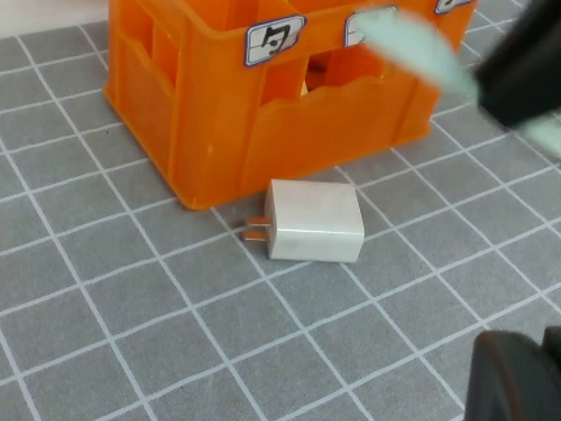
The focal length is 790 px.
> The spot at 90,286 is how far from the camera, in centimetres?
around 43.9 centimetres
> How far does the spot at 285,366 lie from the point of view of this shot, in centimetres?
around 42.4 centimetres
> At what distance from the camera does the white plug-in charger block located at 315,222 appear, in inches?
around 18.4 inches
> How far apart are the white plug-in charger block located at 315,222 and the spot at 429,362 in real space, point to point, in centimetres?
around 10.1 centimetres
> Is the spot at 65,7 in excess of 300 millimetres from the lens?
yes
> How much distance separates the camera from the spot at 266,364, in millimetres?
around 424 millimetres
